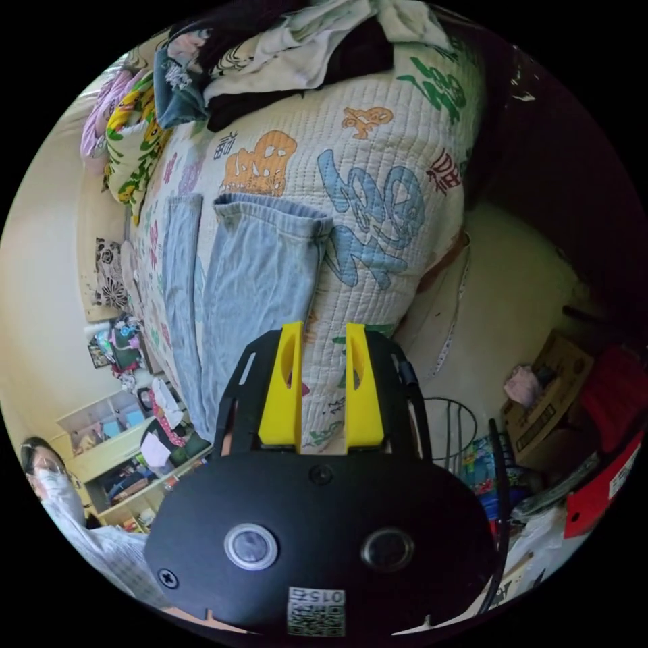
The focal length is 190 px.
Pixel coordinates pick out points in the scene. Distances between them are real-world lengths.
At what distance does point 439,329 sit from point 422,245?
49.1cm

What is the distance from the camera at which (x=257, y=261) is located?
0.252 m

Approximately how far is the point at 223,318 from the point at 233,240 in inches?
5.90

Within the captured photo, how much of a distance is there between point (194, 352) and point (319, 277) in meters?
0.478

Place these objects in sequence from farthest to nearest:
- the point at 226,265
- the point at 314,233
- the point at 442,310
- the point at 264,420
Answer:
the point at 442,310 > the point at 226,265 > the point at 314,233 > the point at 264,420

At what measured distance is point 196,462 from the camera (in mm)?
1712

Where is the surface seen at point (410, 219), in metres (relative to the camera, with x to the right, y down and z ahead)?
(0.107, -0.130, 0.193)

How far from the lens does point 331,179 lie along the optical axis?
0.568ft

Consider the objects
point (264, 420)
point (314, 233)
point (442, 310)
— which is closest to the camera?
point (264, 420)

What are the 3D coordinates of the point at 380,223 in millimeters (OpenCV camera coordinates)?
(64, -115, 185)

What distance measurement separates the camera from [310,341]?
26.2 cm

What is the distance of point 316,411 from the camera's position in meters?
0.349

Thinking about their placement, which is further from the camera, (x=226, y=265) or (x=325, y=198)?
(x=226, y=265)

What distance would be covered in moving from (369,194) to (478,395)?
83.3cm

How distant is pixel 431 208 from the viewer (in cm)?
19.8

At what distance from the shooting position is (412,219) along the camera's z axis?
0.634 ft

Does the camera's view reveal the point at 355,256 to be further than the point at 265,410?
Yes

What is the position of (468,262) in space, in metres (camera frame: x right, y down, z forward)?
(0.482, -0.215, 0.496)

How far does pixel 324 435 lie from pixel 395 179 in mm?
500

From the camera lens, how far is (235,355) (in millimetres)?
358

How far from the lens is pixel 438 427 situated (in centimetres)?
72.9

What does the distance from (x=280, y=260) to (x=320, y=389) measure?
8.48 inches
